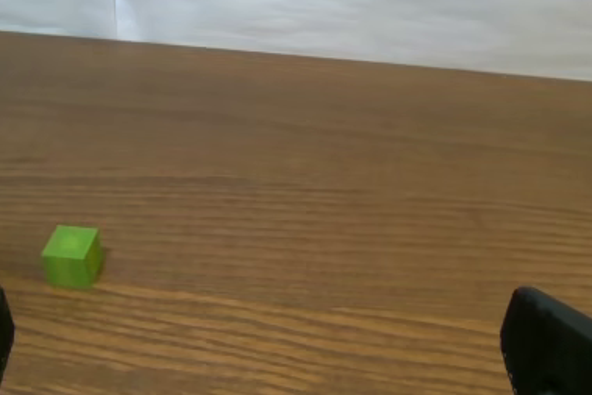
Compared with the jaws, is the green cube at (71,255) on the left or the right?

Left.

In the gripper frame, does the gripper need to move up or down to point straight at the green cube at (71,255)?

Down.

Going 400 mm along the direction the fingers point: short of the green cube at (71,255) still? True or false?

False.

